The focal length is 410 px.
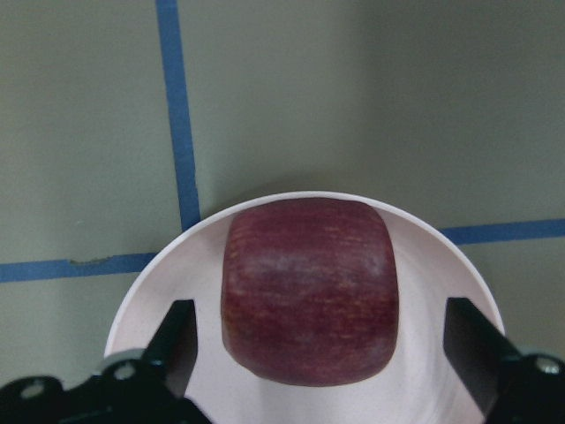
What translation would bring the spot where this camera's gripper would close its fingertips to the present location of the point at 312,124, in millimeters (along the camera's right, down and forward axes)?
(0, -81, 46)

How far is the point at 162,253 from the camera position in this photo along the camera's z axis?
0.625ft

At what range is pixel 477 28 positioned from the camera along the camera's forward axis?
200 millimetres

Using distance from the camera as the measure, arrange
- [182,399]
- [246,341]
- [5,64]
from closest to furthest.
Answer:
[182,399] → [246,341] → [5,64]

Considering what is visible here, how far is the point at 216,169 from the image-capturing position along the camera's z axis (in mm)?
207

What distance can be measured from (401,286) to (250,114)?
118 millimetres

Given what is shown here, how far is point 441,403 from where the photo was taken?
0.228 metres

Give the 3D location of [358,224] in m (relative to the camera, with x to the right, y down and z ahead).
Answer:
(0.025, 0.005, 0.147)

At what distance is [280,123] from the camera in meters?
0.204

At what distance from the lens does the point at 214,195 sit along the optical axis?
0.209m

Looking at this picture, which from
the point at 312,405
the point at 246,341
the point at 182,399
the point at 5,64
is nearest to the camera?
the point at 182,399

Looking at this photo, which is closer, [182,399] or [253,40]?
[182,399]

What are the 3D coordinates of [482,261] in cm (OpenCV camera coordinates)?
(10.5, 2.8, 22.5)

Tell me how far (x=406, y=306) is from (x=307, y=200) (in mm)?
98

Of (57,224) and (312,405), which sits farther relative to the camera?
(312,405)

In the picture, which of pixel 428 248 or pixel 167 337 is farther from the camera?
pixel 428 248

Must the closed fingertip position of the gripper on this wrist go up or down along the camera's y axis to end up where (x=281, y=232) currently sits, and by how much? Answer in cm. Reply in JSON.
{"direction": "up", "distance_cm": 3.1}

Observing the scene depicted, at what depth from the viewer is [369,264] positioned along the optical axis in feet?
0.453

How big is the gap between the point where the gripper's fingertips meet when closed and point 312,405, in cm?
10.3

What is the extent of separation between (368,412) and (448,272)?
0.097 m

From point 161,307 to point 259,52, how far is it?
0.135m

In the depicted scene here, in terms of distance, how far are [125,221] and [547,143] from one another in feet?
0.725

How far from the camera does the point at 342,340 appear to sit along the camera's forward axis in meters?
0.135

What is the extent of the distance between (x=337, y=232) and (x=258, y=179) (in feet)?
0.254

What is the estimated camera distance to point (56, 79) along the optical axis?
194 millimetres

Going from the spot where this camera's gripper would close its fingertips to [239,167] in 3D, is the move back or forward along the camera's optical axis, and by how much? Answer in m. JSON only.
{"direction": "forward", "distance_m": 0.048}

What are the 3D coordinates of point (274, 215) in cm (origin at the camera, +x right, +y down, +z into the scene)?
(-0.6, 0.2, 15.2)
